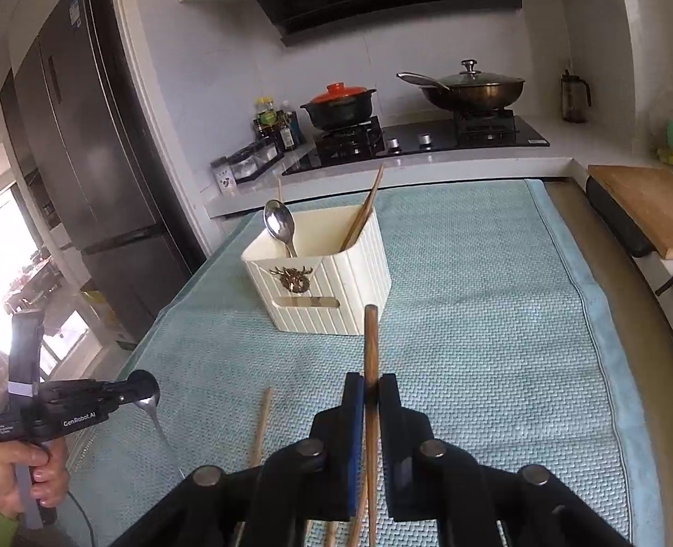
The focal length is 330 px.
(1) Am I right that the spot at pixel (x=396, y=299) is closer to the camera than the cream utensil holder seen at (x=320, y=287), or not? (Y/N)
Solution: N
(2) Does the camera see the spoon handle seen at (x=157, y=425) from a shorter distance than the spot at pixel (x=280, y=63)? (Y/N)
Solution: Y
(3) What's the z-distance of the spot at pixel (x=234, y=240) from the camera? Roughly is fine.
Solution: 821mm
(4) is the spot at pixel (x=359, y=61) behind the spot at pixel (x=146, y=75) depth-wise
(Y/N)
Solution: Y
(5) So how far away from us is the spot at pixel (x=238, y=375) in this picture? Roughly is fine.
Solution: 432mm
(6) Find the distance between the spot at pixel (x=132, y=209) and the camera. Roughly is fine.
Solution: 1029mm
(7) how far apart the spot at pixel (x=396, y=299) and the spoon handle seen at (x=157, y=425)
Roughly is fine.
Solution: 383mm
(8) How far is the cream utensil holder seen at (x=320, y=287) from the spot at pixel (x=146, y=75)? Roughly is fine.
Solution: 861mm
